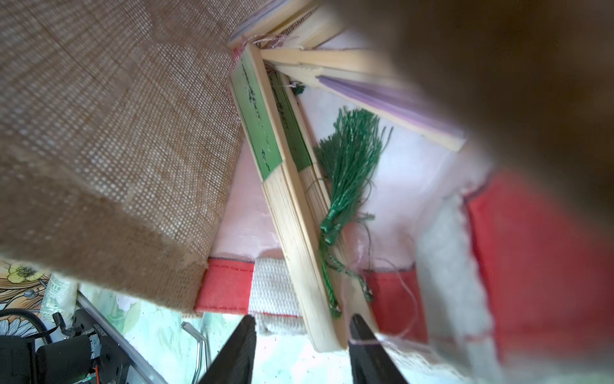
> Report the distance the green tassel at 357,128 lies ahead of the fingertips along the gripper's heading. A rough figure will do. Use a full sentence.
The forward distance from the fingertips along the gripper's axis to the green tassel at 357,128 is 8 cm.
> Before grasping the green tassel at 357,128, what lateral and vertical alignment move is needed? A rough figure will do. Use a full sentence.
To point right at the green tassel at 357,128, I need to shift 3 cm right and 6 cm up.
